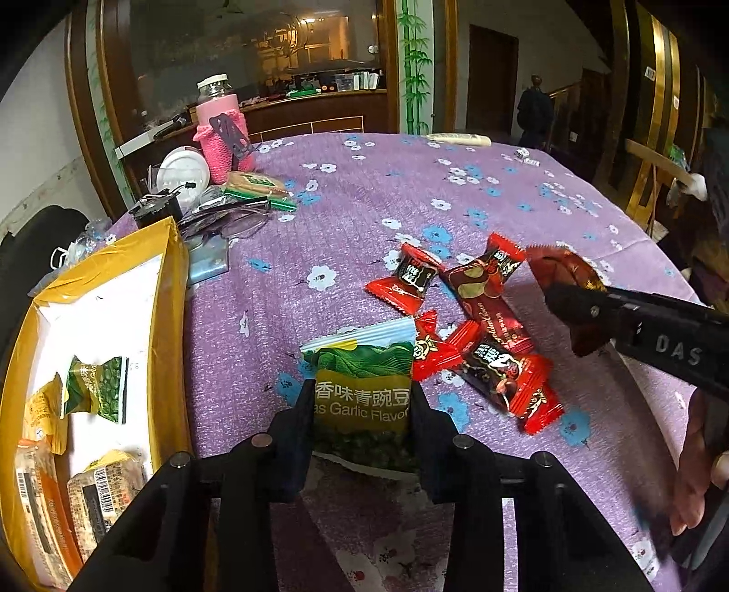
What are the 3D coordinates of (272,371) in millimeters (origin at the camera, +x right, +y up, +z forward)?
(-51, -33, 154)

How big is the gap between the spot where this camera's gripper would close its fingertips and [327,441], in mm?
37

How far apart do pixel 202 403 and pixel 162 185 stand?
0.334 meters

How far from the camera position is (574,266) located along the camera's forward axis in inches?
5.06

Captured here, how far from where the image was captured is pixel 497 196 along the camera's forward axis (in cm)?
30.5

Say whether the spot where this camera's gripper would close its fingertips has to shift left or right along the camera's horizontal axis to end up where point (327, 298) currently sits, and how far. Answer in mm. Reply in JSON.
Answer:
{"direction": "left", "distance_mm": 22}

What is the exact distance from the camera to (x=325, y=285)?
0.199 m

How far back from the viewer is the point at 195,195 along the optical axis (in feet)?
0.854

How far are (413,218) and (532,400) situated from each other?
0.662 ft

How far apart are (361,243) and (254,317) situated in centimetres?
10.9

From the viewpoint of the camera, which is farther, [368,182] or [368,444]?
[368,182]

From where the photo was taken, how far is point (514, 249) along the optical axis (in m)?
0.211

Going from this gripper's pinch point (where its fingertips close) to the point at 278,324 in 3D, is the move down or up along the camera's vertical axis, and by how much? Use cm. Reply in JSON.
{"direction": "up", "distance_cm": 2.8}

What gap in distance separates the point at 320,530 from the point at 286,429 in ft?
0.196

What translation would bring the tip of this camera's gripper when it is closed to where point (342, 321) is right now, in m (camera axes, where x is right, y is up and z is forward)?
(-0.011, 0.030, 0.045)

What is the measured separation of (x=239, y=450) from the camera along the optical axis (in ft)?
0.231

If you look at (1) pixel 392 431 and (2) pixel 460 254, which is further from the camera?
(2) pixel 460 254

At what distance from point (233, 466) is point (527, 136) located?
11.349 ft

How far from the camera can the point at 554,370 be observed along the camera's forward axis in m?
0.144

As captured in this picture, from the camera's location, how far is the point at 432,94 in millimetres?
944

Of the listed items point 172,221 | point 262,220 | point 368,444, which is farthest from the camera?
point 262,220

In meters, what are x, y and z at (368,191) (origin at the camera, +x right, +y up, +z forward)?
(0.010, 0.144, 0.305)

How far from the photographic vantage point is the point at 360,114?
883 millimetres

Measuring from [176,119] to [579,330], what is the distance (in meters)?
1.497

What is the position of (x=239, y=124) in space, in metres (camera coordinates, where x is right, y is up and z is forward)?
(-0.183, 0.287, 0.322)

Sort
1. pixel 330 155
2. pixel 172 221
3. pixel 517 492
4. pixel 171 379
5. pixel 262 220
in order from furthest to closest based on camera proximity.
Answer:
pixel 330 155, pixel 262 220, pixel 172 221, pixel 171 379, pixel 517 492
